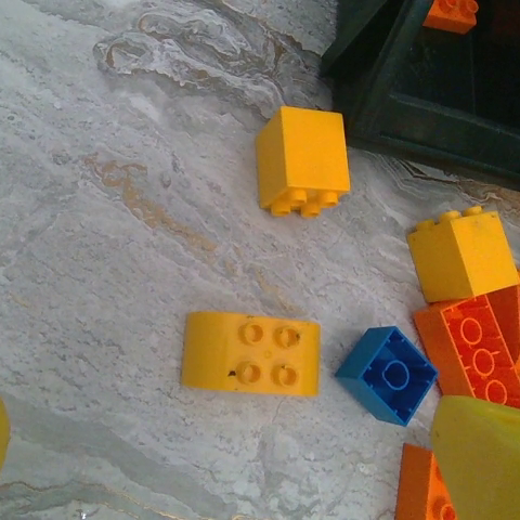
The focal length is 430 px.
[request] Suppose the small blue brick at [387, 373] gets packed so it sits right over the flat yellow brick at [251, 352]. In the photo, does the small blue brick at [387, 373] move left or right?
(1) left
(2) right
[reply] 1
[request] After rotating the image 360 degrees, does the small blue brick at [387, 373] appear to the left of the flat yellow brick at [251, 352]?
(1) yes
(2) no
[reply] 2
